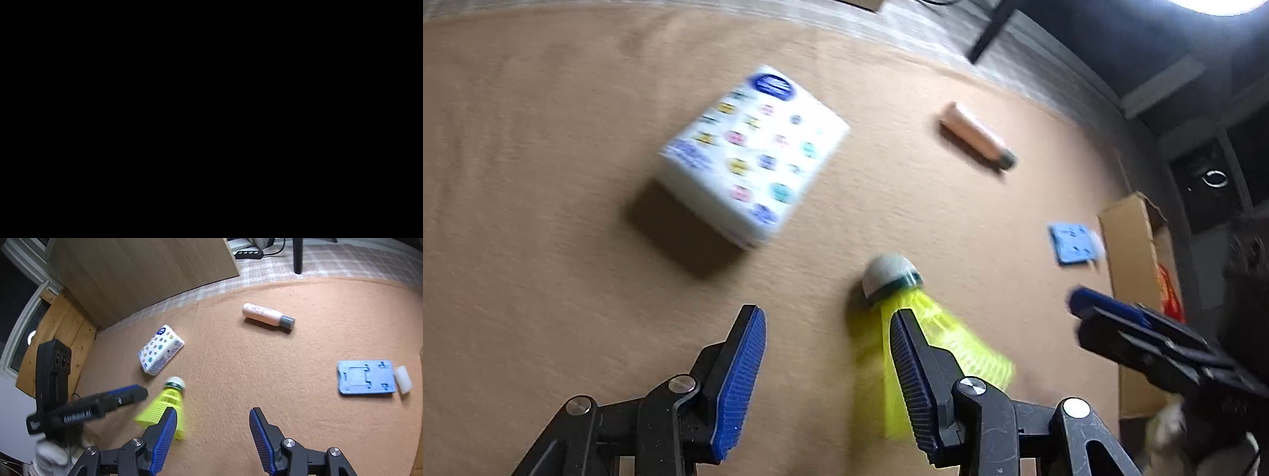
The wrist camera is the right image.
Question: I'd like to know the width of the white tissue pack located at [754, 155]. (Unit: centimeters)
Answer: ~5.5 cm

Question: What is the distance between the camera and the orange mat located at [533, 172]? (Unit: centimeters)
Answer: ~12.4 cm

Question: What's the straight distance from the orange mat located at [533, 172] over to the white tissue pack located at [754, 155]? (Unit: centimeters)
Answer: ~10.5 cm

